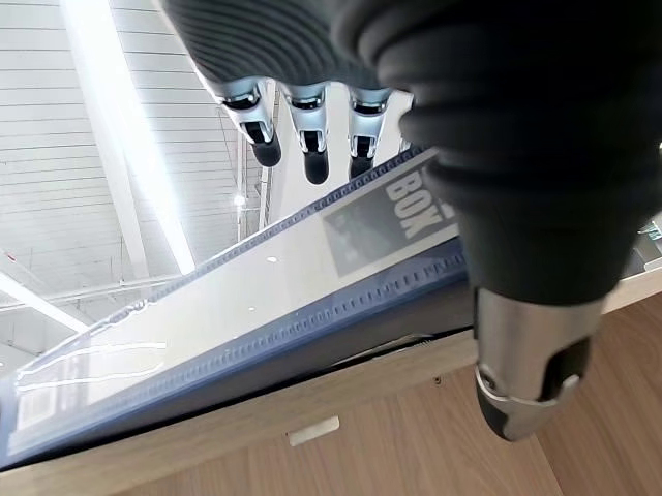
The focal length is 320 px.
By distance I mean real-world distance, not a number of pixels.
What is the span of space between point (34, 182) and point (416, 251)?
8.091 ft

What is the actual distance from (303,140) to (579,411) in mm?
558

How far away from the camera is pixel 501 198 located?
57 mm

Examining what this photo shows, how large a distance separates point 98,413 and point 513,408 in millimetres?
123

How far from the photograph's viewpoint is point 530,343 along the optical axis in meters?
0.07

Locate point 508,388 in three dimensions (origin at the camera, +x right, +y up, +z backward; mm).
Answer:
(40, -28, -76)

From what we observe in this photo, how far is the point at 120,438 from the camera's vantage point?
11.0 cm

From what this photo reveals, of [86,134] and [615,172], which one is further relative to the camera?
[86,134]

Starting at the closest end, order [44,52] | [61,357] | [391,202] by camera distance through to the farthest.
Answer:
[391,202]
[61,357]
[44,52]

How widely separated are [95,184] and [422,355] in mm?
2402

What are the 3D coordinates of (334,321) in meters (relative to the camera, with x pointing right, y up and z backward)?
(-0.001, -0.014, -0.082)

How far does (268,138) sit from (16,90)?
1.95m

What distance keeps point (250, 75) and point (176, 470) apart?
128 mm

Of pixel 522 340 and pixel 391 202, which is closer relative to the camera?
pixel 522 340

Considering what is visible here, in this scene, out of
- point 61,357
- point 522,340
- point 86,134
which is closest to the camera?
point 522,340

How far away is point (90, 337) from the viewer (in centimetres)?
12.2

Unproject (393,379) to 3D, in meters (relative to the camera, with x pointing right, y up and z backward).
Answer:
(0.024, -0.049, -0.138)

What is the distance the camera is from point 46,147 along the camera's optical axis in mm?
1639

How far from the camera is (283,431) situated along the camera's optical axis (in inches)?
4.77

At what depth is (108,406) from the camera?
0.10 meters

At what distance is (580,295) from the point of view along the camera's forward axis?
0.194 feet

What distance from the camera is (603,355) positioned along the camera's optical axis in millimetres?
434
